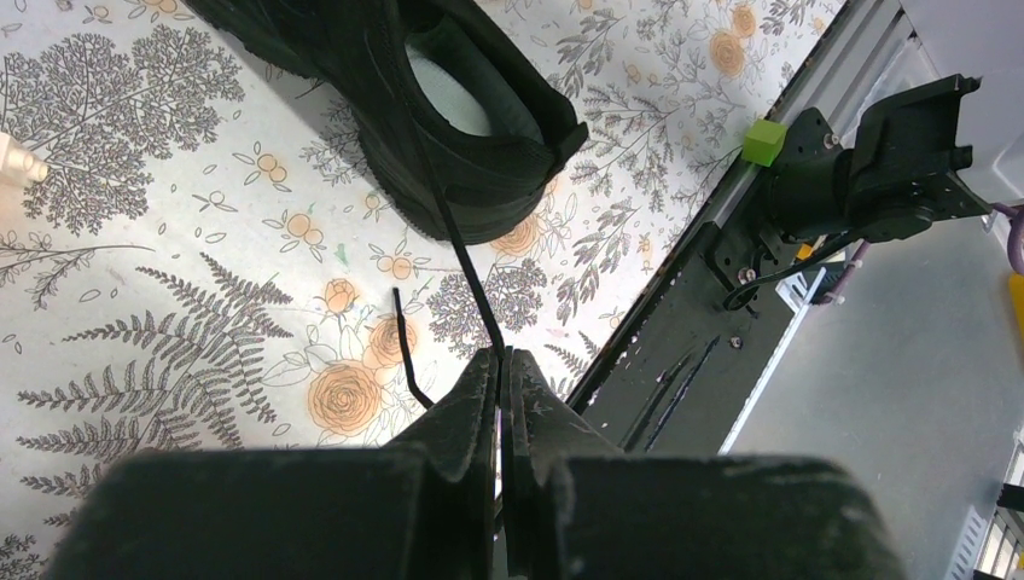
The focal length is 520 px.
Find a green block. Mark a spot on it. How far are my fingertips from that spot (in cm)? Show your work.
Where the fingertips would meet: pixel (506, 361), depth ≈ 14.9 cm
Green block: pixel (766, 135), depth ≈ 42.6 cm
Ahead = object depth - fingertip depth = 42.6 - 14.9 = 27.7 cm
Right of the fingertips ≈ 21.0 cm
Down from the fingertips ≈ -15.0 cm
Distance = √(ahead² + right² + down²) = √(27.7² + 21.0² + (-15.0)²) = 37.9 cm
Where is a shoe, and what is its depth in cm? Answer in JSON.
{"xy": [438, 83], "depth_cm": 28.8}
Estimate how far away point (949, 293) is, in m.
0.57
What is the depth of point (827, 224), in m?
0.40
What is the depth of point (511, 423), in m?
0.09
